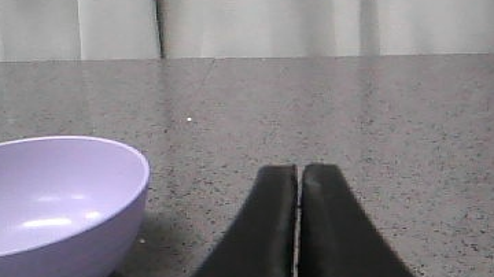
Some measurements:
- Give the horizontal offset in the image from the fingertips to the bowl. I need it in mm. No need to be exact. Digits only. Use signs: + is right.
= -164
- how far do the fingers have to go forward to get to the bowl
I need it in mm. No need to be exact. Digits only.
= 221
